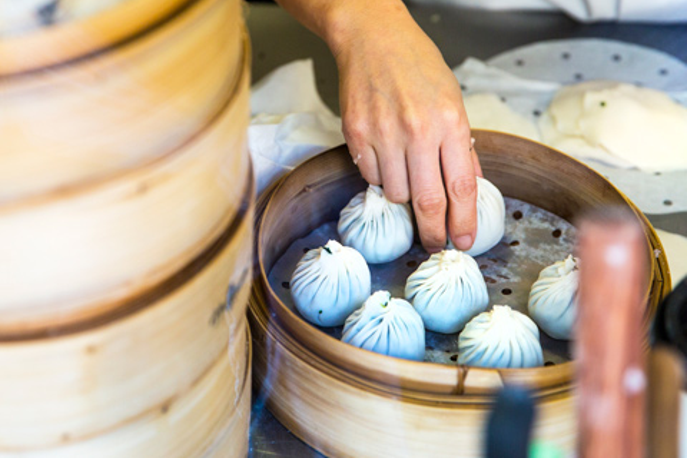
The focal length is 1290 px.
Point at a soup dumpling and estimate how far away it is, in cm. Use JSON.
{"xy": [500, 341], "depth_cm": 78.9}
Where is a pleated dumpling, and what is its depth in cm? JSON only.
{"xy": [387, 328], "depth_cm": 79.3}
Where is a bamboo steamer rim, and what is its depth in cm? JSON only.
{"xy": [404, 368], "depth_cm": 73.6}
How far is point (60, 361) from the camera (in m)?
0.582
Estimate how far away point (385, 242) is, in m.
0.884
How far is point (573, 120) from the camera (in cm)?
107.5
